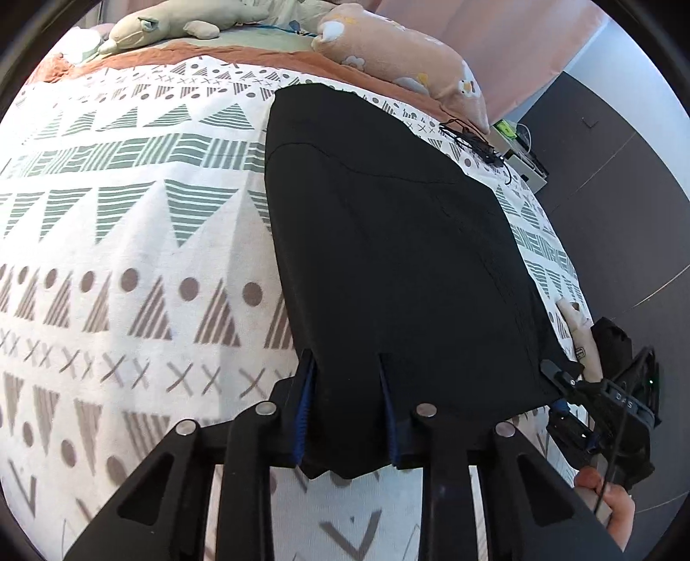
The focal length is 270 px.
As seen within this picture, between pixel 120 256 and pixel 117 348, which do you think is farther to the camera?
pixel 120 256

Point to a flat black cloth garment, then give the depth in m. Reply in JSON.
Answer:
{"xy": [388, 241], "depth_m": 0.194}

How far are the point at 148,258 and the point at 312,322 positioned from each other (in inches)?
5.23

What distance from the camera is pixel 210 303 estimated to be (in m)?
0.156

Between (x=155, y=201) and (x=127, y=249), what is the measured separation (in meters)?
0.051

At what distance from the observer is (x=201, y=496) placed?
48 mm

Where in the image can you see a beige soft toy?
[172, 26]

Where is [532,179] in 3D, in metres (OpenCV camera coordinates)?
(1.054, -0.629, 1.091)

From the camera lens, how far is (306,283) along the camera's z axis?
13.0cm

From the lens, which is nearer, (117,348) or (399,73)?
(117,348)

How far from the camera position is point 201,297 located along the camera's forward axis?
0.509ft

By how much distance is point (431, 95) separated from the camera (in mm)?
595

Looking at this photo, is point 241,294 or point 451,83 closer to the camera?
point 241,294

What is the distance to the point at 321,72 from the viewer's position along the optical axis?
0.422 m

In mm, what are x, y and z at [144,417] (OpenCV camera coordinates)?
(-112, 70, 107)

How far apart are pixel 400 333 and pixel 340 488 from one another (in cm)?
10.6

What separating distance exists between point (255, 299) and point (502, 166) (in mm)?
665

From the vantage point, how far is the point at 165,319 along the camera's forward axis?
0.138 m

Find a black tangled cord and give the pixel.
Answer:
(474, 143)

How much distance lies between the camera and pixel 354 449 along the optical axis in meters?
0.092
